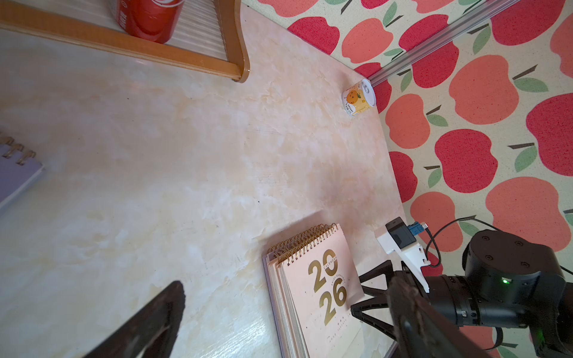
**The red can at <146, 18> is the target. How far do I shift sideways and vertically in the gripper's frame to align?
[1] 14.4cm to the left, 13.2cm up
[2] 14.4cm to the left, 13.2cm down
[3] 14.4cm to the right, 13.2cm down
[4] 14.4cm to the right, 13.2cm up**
[1]

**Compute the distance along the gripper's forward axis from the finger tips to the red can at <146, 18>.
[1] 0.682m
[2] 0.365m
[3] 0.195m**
[3]

